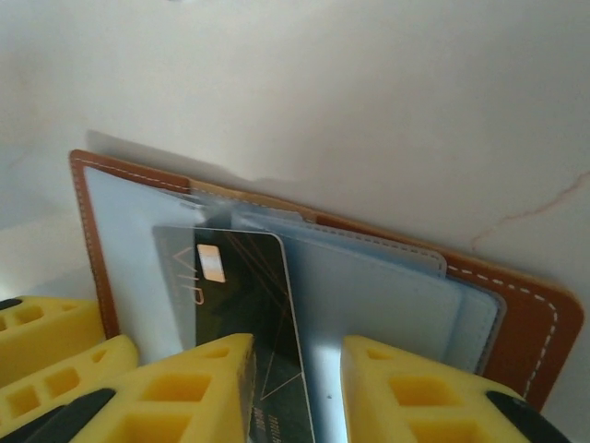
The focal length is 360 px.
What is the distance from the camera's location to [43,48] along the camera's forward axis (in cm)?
13.9

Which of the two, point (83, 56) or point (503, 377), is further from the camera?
point (83, 56)

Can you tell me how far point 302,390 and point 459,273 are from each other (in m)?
0.06

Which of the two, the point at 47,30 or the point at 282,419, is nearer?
the point at 282,419

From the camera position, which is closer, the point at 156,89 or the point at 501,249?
the point at 501,249

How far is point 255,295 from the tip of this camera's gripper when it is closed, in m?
0.02

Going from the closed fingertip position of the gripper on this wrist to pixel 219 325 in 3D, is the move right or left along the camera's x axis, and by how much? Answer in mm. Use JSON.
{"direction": "left", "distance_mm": 24}

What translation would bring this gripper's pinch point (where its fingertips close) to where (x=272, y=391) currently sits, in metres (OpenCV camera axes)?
(-0.008, 0.018, 0.016)

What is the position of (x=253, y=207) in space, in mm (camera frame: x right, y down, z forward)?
(-11, -4, 101)

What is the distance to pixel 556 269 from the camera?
0.236 ft

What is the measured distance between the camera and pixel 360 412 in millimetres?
71

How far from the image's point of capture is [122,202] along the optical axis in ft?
0.41

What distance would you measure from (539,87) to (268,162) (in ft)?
0.21

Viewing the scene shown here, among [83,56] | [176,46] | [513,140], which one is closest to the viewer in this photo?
[513,140]

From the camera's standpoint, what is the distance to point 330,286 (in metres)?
0.09

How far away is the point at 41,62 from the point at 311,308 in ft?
0.47

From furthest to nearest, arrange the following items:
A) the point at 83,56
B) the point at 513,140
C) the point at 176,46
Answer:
the point at 83,56, the point at 176,46, the point at 513,140

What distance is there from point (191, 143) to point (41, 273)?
150mm

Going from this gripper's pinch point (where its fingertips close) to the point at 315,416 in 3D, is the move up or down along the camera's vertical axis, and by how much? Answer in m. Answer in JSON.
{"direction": "down", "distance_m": 0.026}

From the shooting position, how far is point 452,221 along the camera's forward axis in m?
0.08

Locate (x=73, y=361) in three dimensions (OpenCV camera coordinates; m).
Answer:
(-0.084, 0.054, 0.138)

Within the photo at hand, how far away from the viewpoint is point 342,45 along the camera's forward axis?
8.1cm

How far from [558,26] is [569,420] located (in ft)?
0.27

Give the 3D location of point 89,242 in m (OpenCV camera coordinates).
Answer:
(-0.082, 0.008, 0.146)

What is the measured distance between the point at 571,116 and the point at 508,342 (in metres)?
0.04

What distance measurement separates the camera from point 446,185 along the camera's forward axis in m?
0.08

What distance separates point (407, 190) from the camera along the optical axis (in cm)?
8.3
